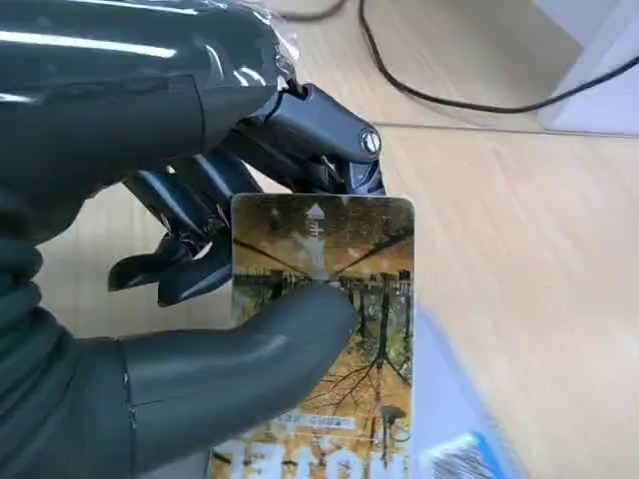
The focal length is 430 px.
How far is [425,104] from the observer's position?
30.2 cm

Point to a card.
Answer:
(381, 311)

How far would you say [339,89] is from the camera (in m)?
0.29

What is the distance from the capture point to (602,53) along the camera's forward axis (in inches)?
11.03

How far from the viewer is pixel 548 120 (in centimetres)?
31.5
